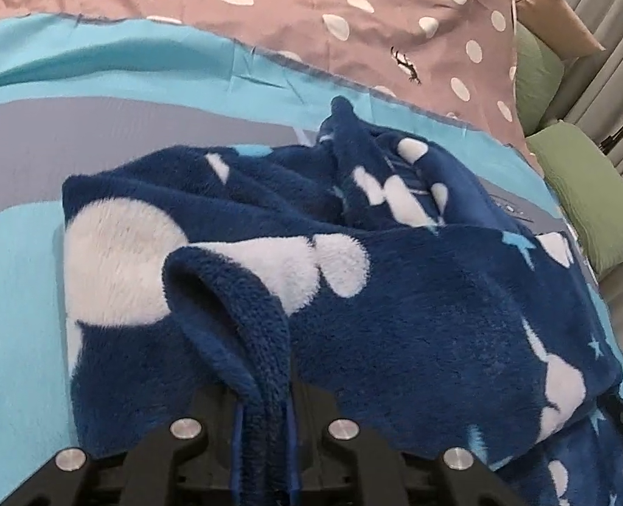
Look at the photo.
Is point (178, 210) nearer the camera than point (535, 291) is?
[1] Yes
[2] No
1
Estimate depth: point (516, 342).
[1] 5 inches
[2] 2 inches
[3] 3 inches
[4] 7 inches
4
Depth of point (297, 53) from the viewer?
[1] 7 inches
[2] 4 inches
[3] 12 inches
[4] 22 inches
4
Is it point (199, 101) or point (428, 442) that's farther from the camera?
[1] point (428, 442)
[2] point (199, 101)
2
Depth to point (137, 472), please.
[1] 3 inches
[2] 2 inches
2
